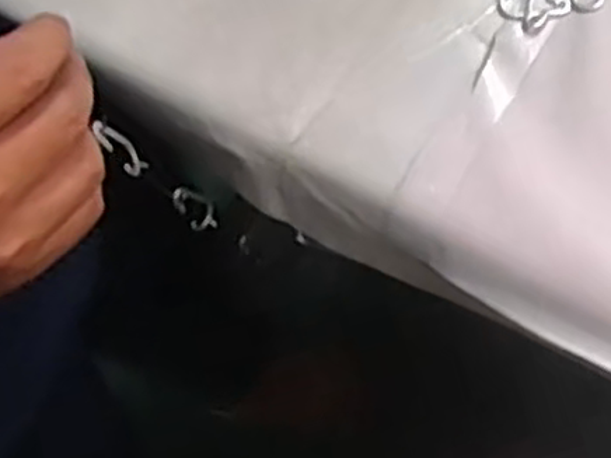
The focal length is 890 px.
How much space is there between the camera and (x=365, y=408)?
122.2cm

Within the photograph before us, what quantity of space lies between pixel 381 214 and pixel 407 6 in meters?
0.115

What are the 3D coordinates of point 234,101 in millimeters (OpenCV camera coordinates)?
(-33, -64, 468)

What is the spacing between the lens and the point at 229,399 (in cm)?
118.7

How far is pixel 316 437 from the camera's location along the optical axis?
1214 millimetres

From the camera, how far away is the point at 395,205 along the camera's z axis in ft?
1.418

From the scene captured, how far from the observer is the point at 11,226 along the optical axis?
32.2 centimetres

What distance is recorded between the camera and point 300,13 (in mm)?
481

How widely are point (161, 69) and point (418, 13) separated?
0.134 meters

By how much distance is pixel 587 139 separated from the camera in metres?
0.416

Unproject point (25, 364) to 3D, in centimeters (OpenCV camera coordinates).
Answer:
(-14.5, 7.3, 53.9)

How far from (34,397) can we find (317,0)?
27.3 centimetres

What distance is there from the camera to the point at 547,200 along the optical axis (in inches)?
16.16

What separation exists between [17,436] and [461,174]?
0.979ft

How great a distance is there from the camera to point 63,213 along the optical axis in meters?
0.338

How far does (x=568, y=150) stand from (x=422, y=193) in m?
0.074

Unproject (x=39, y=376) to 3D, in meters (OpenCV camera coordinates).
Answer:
(-0.142, 0.082, 0.557)
